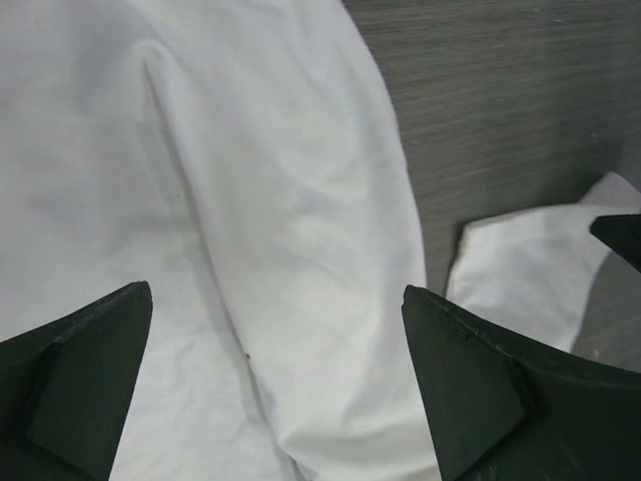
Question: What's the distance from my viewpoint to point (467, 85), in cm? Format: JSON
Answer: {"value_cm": 27.7}

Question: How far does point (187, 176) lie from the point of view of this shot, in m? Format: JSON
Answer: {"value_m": 0.197}

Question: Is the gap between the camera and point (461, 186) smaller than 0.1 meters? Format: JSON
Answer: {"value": false}

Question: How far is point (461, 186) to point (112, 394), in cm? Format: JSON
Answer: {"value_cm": 24.5}

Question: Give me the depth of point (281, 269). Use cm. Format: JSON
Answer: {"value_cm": 21.8}

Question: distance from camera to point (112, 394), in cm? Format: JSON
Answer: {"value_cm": 11.1}

